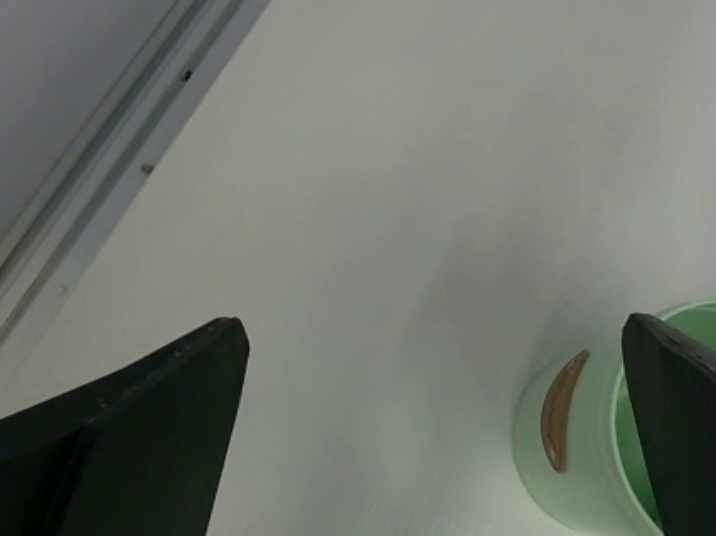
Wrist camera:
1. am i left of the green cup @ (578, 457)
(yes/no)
Yes
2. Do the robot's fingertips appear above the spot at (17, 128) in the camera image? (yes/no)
No
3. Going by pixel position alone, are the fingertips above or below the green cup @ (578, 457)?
Above
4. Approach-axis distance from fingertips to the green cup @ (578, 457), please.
1.2 inches
